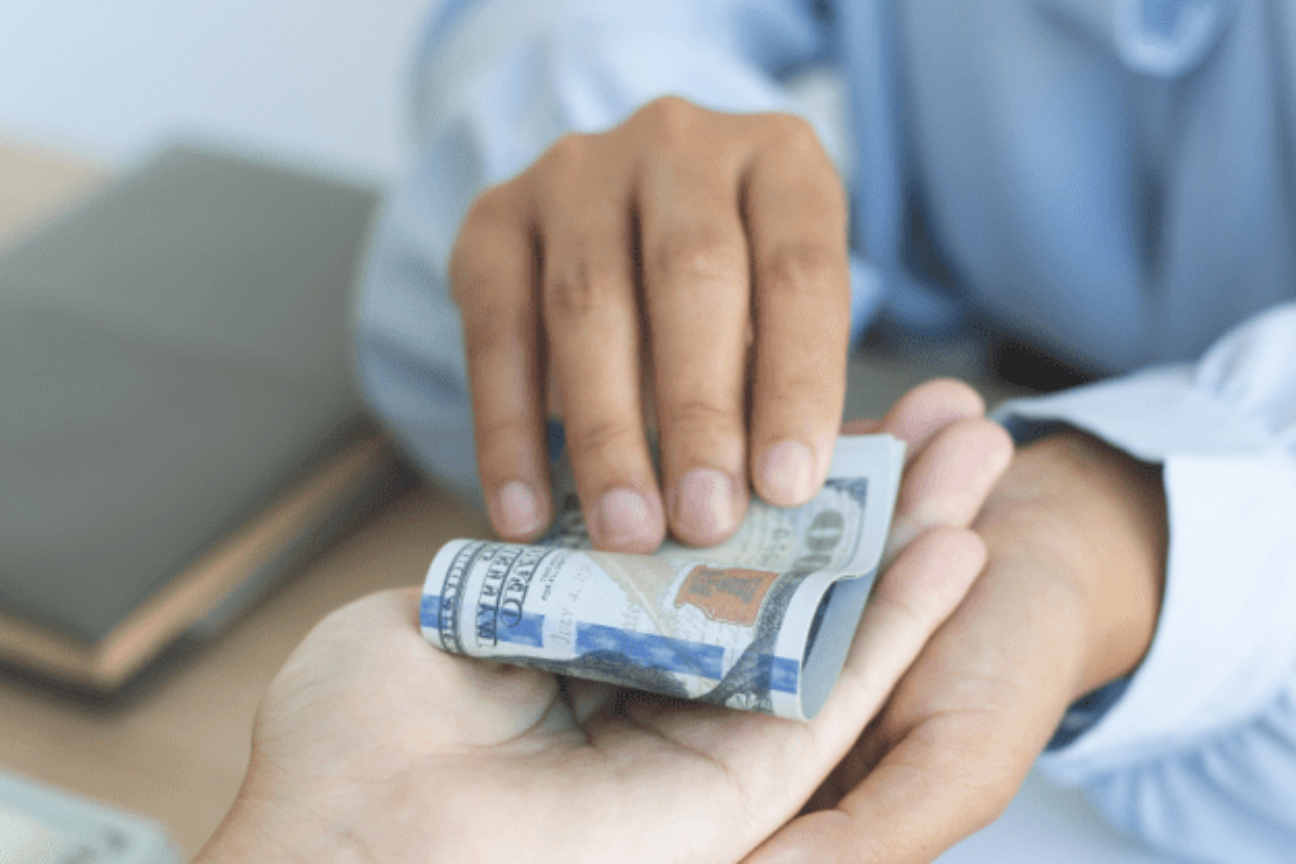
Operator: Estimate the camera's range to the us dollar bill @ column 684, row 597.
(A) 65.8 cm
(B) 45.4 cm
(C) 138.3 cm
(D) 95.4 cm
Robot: (B) 45.4 cm
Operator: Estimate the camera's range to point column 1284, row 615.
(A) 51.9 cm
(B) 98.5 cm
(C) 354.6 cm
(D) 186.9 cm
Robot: (A) 51.9 cm
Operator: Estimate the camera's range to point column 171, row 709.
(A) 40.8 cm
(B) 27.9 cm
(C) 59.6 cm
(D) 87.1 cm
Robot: (C) 59.6 cm
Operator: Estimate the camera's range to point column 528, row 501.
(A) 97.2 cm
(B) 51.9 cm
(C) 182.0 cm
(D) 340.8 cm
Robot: (B) 51.9 cm
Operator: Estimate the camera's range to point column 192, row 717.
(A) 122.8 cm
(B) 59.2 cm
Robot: (B) 59.2 cm
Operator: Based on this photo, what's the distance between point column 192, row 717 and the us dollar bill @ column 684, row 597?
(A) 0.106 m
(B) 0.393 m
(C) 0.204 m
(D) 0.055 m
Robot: (C) 0.204 m
